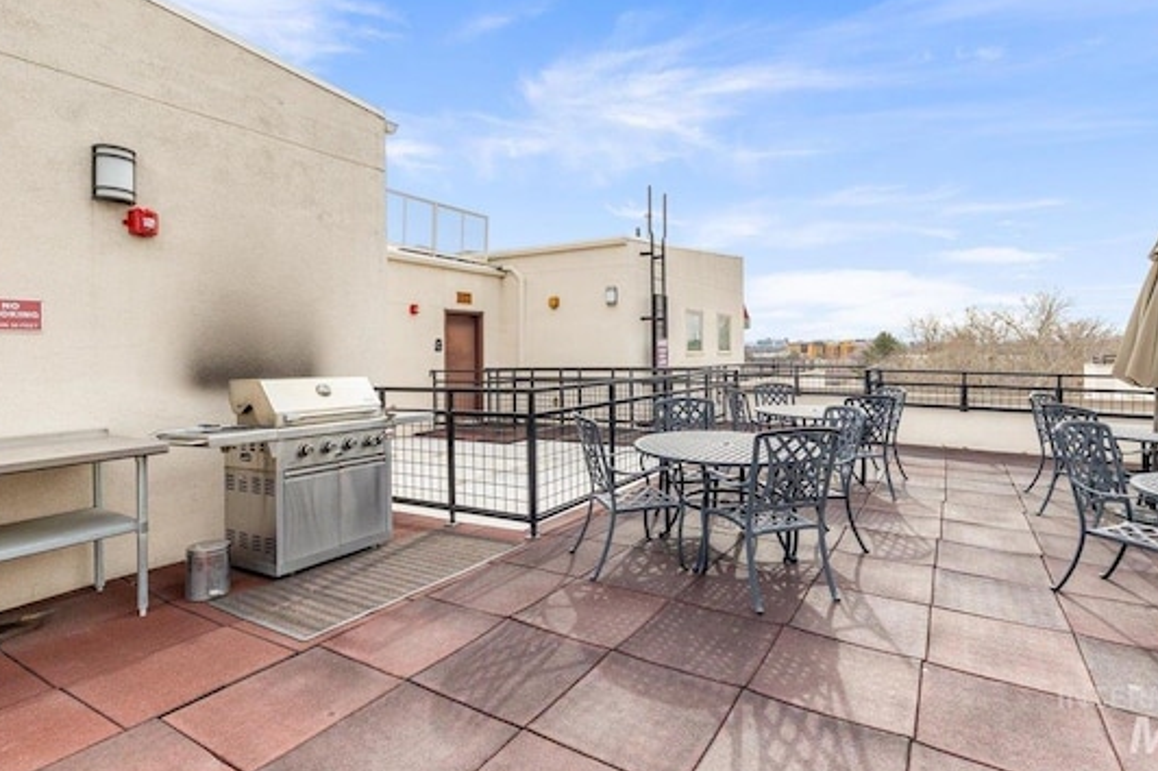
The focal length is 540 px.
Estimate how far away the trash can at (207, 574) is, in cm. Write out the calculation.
Endpoints: (207, 540), (207, 601)
Actual span ≈ 33.3 cm
Apparent span = 601 − 540 = 61 px
Depth = focal length × actual span ÷ apparent span = 540 × 33.3 ÷ 61 = 294.8 cm
